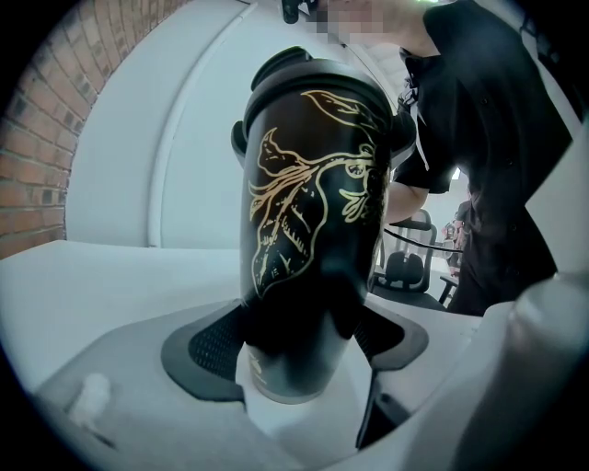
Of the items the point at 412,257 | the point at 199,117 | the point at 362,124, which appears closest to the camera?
the point at 362,124

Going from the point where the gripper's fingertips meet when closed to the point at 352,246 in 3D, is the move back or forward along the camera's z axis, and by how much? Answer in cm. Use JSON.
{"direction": "back", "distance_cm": 4.0}

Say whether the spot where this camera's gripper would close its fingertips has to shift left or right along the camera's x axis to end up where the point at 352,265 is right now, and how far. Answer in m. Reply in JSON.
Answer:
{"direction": "right", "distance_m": 0.023}

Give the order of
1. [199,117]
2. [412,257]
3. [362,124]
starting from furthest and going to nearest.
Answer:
[412,257] → [199,117] → [362,124]

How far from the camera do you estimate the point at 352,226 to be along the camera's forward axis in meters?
0.068

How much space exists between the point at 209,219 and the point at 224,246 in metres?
0.113

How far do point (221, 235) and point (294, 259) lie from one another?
48.1cm

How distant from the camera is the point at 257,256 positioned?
0.076 m

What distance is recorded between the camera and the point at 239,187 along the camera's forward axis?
1.577 feet

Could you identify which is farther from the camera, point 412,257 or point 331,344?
point 412,257

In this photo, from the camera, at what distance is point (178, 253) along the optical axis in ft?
1.059

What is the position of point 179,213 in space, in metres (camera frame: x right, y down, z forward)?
(-0.380, -0.058, 0.376)

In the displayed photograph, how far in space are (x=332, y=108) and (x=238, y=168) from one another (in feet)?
1.643

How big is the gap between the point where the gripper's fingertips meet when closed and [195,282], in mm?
262

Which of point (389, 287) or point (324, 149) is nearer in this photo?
point (324, 149)

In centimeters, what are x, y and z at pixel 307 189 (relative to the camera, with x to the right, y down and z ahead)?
(0.6, -2.0, 6.5)

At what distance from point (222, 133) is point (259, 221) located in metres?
0.544

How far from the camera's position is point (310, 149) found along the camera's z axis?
0.062 meters

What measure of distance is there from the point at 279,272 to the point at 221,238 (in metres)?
0.476

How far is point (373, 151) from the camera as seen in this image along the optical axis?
6.5 cm

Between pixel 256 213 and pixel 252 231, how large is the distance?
1.0cm

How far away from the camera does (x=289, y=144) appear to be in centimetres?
6.4

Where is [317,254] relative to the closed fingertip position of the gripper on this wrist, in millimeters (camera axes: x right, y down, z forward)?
(2, -42, -43)

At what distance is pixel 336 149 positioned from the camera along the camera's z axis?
0.061m

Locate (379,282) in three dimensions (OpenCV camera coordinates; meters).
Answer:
(0.661, 0.407, 0.968)

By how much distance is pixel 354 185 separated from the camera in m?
0.065
